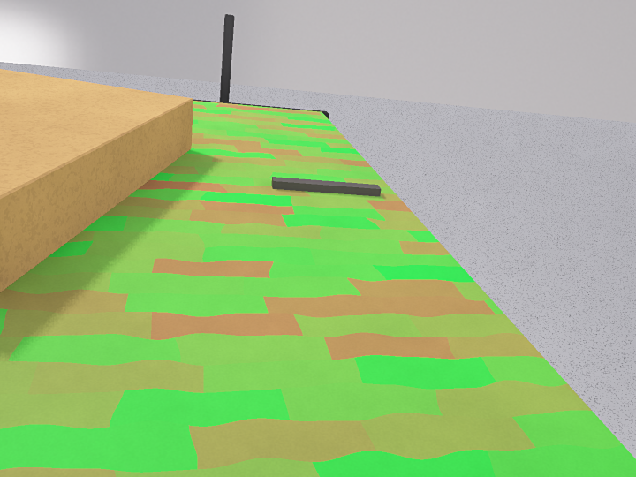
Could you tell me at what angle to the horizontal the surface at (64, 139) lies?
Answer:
around 0°
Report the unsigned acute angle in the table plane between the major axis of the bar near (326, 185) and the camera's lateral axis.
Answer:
around 8°
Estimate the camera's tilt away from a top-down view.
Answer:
around 67°
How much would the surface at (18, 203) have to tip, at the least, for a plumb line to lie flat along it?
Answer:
around 0°
